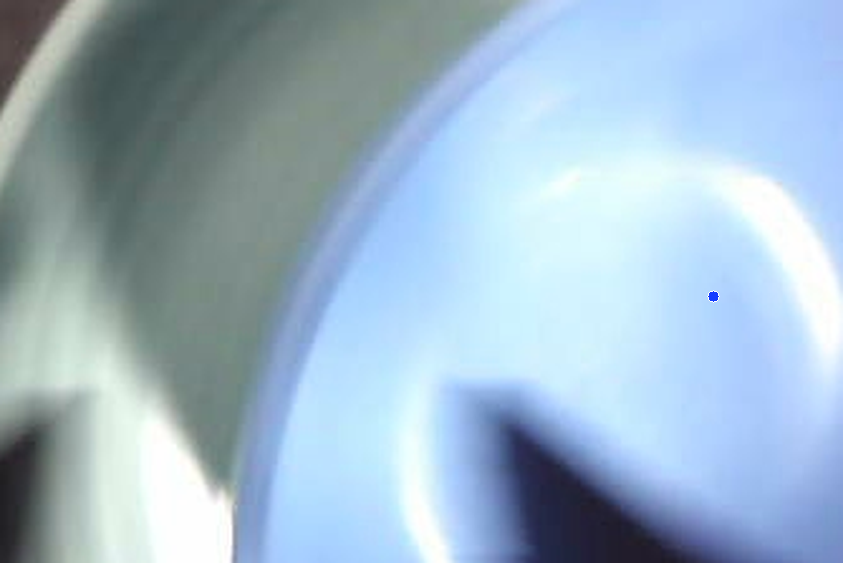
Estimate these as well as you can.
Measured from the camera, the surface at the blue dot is 17.7 centimeters away.
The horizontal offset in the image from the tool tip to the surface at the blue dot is 6.6 centimeters right.
